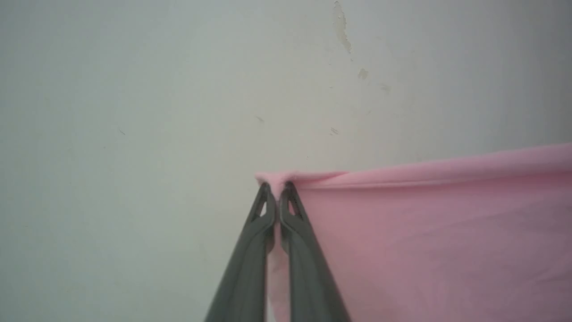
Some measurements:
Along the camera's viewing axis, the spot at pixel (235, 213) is 36.5 cm out.
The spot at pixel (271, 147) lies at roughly 37.5 cm from the camera.
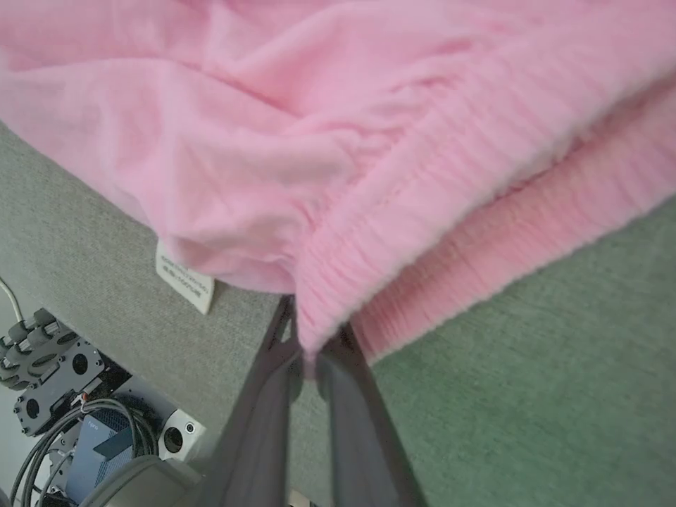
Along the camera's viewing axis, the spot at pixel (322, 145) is 8.7 cm out.
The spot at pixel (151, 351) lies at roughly 14.5 cm from the camera.
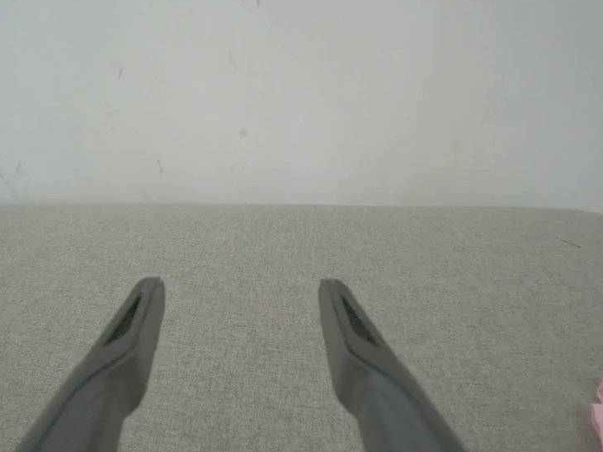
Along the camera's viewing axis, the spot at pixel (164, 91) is 50.9 cm out.
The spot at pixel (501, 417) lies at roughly 22.8 cm from the camera.
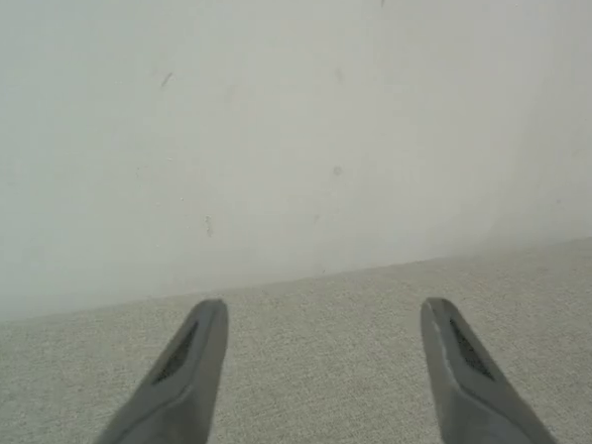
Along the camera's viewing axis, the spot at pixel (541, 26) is 49.3 cm out.
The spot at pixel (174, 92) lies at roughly 41.1 cm from the camera.
